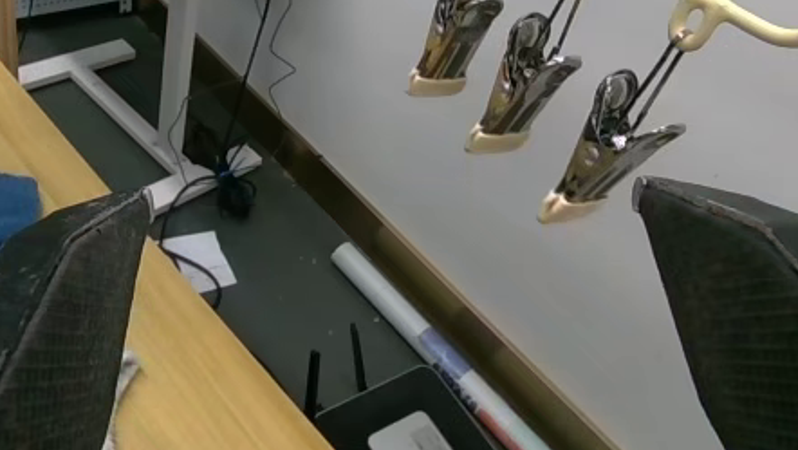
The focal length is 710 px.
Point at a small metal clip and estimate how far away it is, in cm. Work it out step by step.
Position in the image: (611, 150)
Edges: (590, 112), (637, 167)
Apparent size = sqrt((637 - 590)^2 + (167 - 112)^2) = 72 px
True size: about 2.5 cm
Distance from the camera = focal length * true size / apparent size = 710 * 2.5 / 72 = 24.7 cm
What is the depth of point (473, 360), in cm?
117.4
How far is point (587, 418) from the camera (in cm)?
104.0
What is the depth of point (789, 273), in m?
0.07
